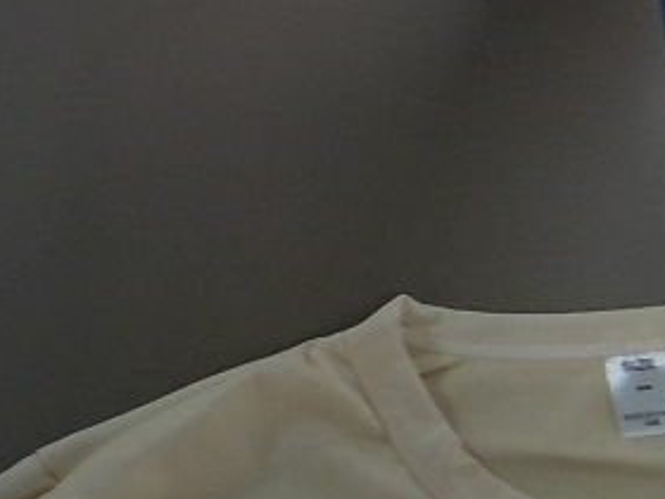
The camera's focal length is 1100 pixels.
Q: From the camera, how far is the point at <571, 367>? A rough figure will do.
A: 15 inches
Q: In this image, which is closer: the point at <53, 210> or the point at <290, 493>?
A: the point at <290, 493>
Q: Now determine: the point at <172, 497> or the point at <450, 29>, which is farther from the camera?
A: the point at <450, 29>
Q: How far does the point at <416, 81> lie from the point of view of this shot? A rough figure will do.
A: 17 inches
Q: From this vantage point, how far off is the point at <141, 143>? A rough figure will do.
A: 17 inches
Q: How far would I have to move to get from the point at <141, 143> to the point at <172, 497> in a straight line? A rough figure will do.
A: 6 inches
